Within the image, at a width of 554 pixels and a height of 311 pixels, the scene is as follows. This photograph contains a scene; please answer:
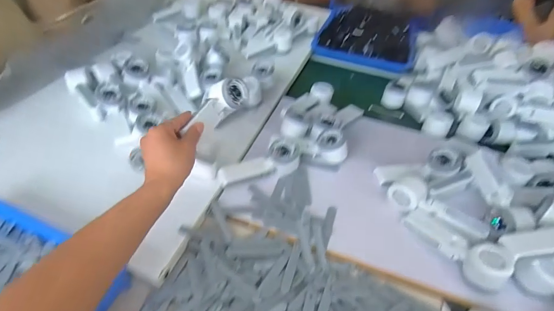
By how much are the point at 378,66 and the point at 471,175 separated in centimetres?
45.9

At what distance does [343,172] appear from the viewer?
0.765 meters

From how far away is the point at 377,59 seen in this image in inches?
38.00

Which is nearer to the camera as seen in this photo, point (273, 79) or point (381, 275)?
point (381, 275)

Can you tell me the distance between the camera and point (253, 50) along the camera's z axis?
93.1cm

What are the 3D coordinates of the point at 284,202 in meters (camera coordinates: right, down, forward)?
(0.014, 0.088, 0.593)

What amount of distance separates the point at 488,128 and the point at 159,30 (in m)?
0.945

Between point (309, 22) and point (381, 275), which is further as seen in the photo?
point (309, 22)

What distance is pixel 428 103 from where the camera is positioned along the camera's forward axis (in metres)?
0.847

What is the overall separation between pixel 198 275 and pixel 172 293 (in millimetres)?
46

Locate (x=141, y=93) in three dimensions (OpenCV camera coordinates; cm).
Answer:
(-30.3, -13.8, 69.8)

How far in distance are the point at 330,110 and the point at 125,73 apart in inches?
19.17

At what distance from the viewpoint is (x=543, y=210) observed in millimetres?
557

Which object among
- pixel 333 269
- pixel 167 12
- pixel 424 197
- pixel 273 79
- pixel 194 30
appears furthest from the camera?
pixel 167 12

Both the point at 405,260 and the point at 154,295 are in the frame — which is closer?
the point at 154,295

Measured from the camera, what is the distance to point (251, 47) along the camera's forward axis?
939 mm

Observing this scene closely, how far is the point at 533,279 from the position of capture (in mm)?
497

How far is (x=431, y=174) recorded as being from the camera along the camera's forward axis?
0.653 meters

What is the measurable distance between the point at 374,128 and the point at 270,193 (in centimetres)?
33.9

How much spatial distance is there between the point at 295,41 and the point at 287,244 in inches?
28.22

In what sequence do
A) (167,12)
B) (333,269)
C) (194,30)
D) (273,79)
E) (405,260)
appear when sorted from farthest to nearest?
(167,12)
(194,30)
(273,79)
(405,260)
(333,269)

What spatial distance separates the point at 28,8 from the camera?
64.87 inches

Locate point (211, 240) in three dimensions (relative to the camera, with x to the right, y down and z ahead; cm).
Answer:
(-11.2, 14.5, 53.5)
